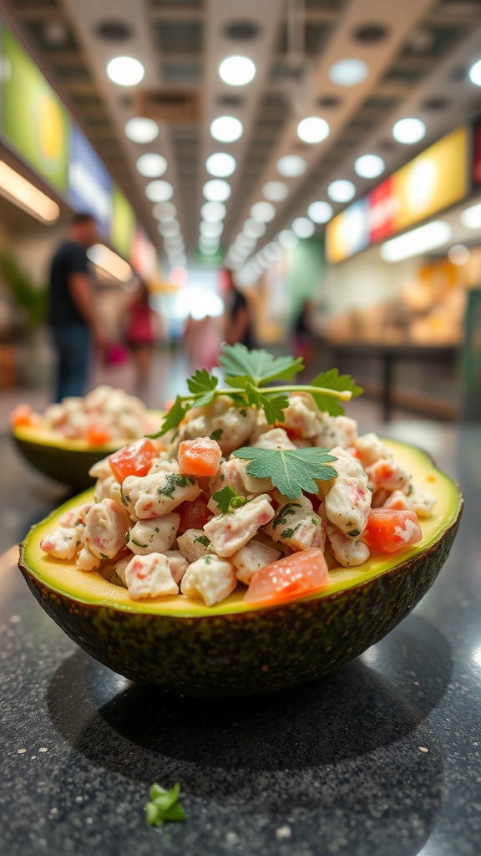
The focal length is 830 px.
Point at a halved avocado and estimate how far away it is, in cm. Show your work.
Position in the image: (238, 626)
Edges: (70, 636), (433, 581)
Span in pixels = sqrt((433 - 70)^2 + (636 - 581)^2) = 367 px
Real span ≈ 8.8 cm
Distance from the camera = focal length * real span / span in pixels = 830 * 8.8 / 367 = 19.9 cm
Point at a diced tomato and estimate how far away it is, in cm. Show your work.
Position in the image: (289, 578)
Edges: (245, 596), (325, 563)
Span in pixels = sqrt((325 - 245)^2 + (596 - 563)^2) = 87 px
Real span ≈ 2.0 cm
Distance from the camera = focal length * real span / span in pixels = 830 * 2.0 / 87 = 19.1 cm
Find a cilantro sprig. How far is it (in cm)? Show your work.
Position in the image: (258, 385)
Edges: (177, 395), (353, 380)
Span in pixels = sqrt((353 - 177)^2 + (395 - 380)^2) = 177 px
Real span ≈ 5.3 cm
Distance from the camera = focal length * real span / span in pixels = 830 * 5.3 / 177 = 24.9 cm
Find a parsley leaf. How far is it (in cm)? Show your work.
Position in the image: (289, 467)
Edges: (235, 456), (336, 474)
Span in pixels = sqrt((336 - 235)^2 + (474 - 456)^2) = 103 px
Real span ≈ 2.6 cm
Distance from the camera = focal length * real span / span in pixels = 830 * 2.6 / 103 = 21.0 cm
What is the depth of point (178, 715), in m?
0.21
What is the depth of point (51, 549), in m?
0.22
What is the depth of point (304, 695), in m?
0.23
